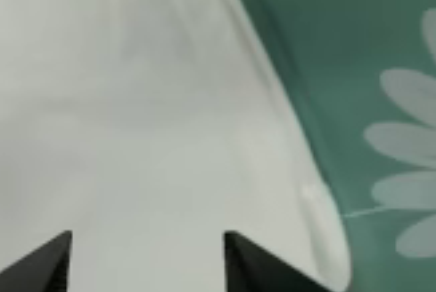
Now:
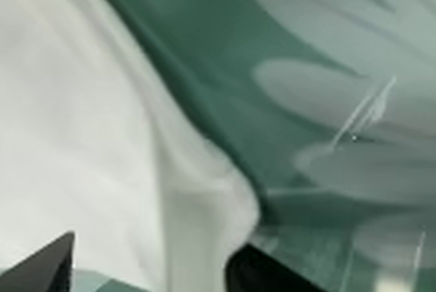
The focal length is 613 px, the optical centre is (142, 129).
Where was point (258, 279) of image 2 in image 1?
on the gripper
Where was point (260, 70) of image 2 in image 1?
[370, 129]
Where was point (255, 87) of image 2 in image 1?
[363, 141]
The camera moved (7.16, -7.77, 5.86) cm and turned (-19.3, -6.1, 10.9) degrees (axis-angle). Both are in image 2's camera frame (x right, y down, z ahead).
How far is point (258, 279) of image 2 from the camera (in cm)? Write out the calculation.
Same point in image 1: it moves with the camera, so can't triangulate
Depth by eye: about 15.8 cm
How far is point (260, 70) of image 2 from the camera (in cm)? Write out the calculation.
Same point in image 1: (370, 129)
Lens distortion: small
Without the rotation = (370, 129) rotated by (19.3, 6.1, -10.9) degrees = (442, -147)
Disparity in y = -147 - 70 = -217 px
Pixels from centre = -147 - 129 = -276 px
Depth = (focal length * move down - pixels from centre * move ahead) / disparity = (613 * (-7.77) - (-276) * 5.86) / (-217) = (-4763.01 - (-1617.36)) / (-217) = -3145.65 / (-217) = 14.5 cm
